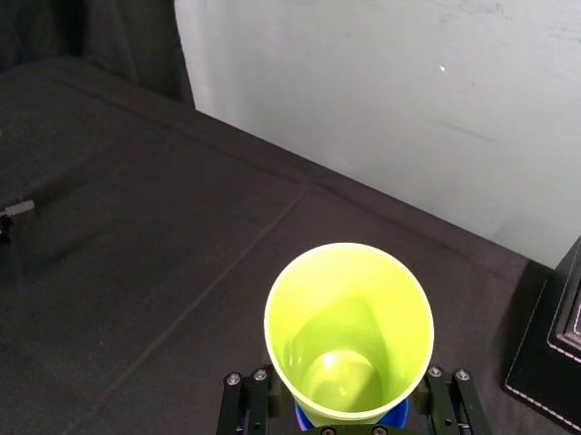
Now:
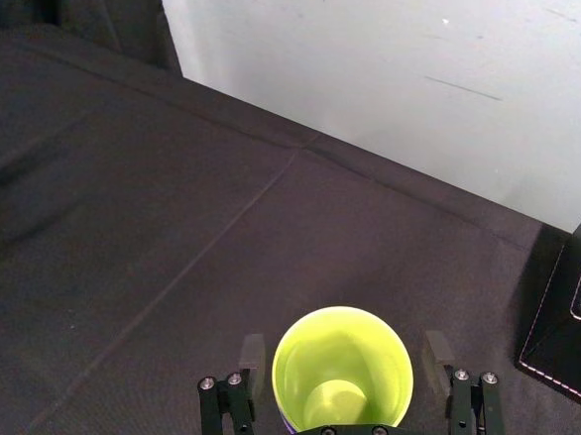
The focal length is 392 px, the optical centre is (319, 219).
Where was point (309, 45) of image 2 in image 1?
[316, 82]
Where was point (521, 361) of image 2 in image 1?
[506, 384]
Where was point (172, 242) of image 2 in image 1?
[191, 267]
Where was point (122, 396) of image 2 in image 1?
[148, 408]
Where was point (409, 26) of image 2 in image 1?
[410, 71]
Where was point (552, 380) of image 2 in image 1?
[534, 402]
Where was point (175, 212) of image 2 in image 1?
[195, 239]
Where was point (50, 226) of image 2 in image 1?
[78, 249]
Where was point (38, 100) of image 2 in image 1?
[65, 129]
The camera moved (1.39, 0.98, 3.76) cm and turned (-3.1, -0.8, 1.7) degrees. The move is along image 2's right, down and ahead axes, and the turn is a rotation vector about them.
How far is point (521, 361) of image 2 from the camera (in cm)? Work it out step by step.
Same point in image 1: (506, 384)
Lens distortion: small
Corrected for the turn = (506, 384) rotated by (3.1, 0.8, -1.7) degrees = (513, 355)
Disparity in x = 513 - 521 = -8 px, too small to triangulate
Estimated depth ≈ 27.1 cm
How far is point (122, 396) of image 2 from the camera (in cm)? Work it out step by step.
Same point in image 1: (148, 408)
Lens distortion: small
Corrected for the turn = (148, 408) rotated by (3.1, 0.8, -1.7) degrees = (164, 386)
Disparity in x = 164 - 122 = 42 px
Pixels from centre = 164 - 319 = -155 px
Depth = (focal length × move right - pixels from centre × move ahead) / disparity = (392 × 1.39 - (-155) × 3.76) / 42 = (544.88 - (-582.8)) / 42 = 1127.68 / 42 = 26.8 cm
